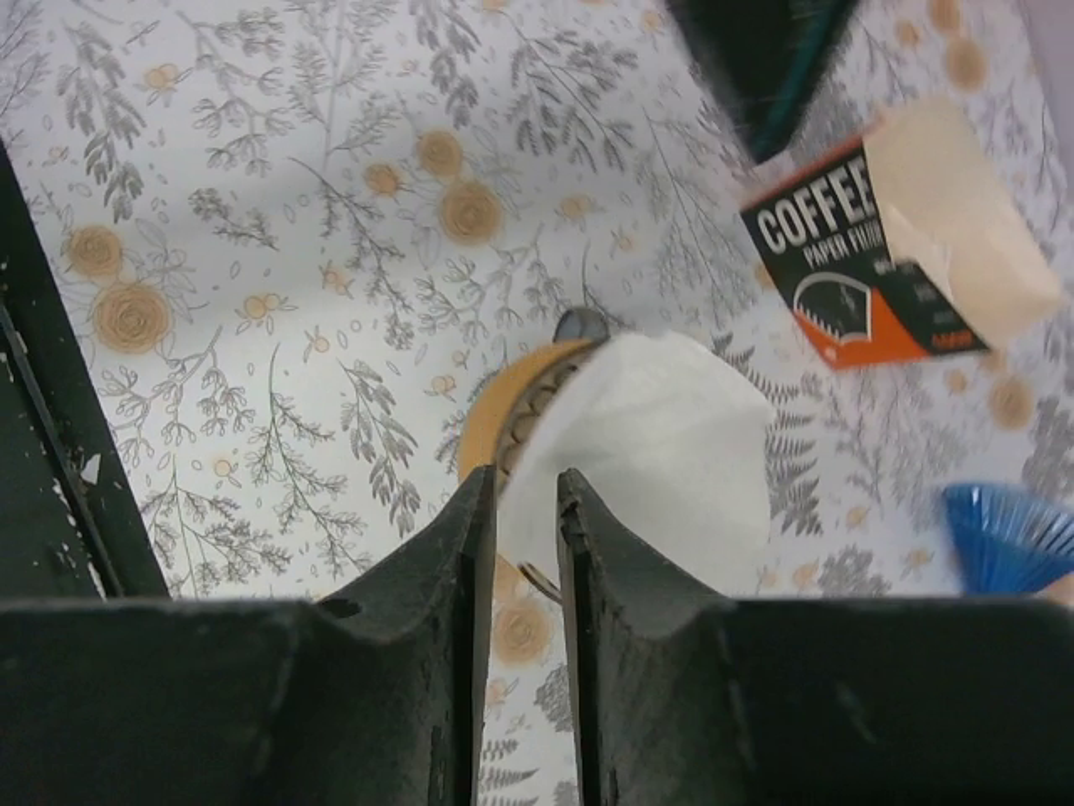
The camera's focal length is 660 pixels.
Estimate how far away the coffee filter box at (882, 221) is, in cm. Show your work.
Real size ≈ 12.9 cm
Edges: (839, 146), (957, 351)
Size in the image = sqrt((957 - 839)^2 + (351 - 146)^2) = 237 px
Distance from the camera = focal length * real size / size in the image = 660 * 12.9 / 237 = 35.9 cm
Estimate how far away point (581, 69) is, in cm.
42.6
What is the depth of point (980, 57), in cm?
50.0
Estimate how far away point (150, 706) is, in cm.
3.1
